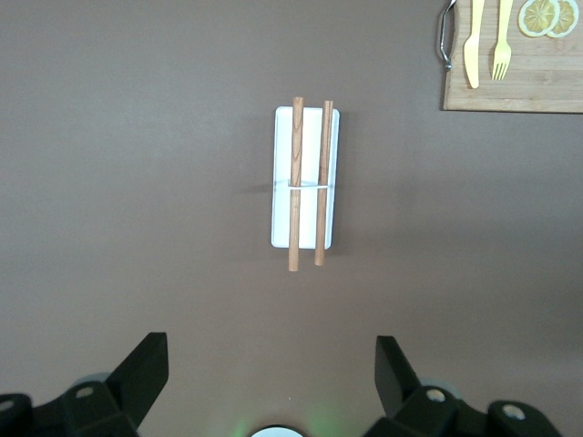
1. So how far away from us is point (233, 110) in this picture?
59.2 centimeters
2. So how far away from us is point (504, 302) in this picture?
66.5 centimeters
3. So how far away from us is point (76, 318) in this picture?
66.5 centimeters
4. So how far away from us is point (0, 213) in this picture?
62.2 centimeters
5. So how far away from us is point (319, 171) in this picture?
51.6 centimeters
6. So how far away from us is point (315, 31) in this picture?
56.8 centimeters
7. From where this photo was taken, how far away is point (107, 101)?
58.6 centimeters
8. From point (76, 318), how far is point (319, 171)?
53.9 centimeters
